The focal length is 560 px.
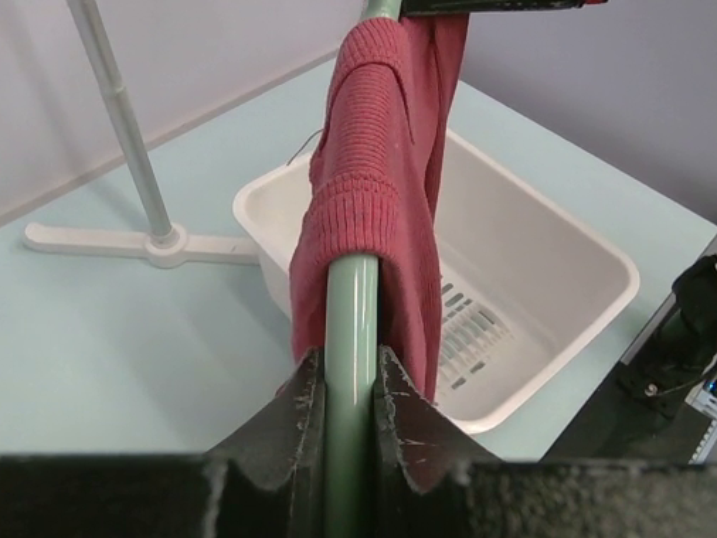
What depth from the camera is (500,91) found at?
104.7cm

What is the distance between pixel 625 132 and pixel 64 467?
1024 millimetres

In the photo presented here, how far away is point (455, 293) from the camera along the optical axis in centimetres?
69.0

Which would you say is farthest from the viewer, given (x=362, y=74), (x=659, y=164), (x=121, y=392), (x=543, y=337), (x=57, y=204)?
(x=659, y=164)

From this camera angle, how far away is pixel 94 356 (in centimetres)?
63.4

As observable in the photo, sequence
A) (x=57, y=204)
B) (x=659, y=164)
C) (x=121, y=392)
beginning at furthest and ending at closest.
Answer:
(x=659, y=164) → (x=57, y=204) → (x=121, y=392)

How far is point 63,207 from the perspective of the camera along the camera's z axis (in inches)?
30.69

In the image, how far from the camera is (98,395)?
60.4 cm

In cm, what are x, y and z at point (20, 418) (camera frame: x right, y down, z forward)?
(-36.4, 16.1, 58.3)

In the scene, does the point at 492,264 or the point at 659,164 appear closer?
the point at 492,264

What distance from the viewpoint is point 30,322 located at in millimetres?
660

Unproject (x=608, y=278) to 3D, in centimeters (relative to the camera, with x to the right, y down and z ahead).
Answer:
(25.4, 1.0, 56.1)

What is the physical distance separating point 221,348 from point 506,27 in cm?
73.4

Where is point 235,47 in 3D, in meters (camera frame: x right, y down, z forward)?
(-0.199, -0.360, 0.912)

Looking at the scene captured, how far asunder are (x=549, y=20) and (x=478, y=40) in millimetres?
144

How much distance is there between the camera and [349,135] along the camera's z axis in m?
0.148

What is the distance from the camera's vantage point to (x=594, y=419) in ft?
2.019

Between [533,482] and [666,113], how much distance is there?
98.0 centimetres

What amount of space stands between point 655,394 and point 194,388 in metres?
0.527

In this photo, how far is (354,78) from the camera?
0.543 feet

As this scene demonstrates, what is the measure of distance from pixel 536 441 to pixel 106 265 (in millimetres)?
570

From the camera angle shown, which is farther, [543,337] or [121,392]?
[543,337]

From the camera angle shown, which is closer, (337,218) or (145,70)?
(337,218)
